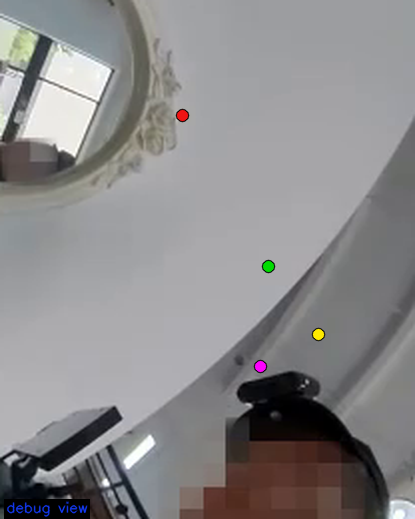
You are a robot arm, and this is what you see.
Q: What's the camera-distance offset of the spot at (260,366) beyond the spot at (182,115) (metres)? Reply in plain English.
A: Along the viewing axis, the spot at (260,366) lies beyond the spot at (182,115) by 5.00 m.
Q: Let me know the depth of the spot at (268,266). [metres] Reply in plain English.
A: The spot at (268,266) has a depth from the camera of 1.28 m.
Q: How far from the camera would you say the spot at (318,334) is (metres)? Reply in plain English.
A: Relative to the camera, the spot at (318,334) sits at a depth of 5.08 m.
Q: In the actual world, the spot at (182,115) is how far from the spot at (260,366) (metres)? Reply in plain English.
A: As the crow flies, the spot at (182,115) to the spot at (260,366) is 5.54 m.
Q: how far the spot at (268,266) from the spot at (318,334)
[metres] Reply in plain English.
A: In the real scene, the spot at (268,266) and the spot at (318,334) are separated by 4.26 m, point to point.
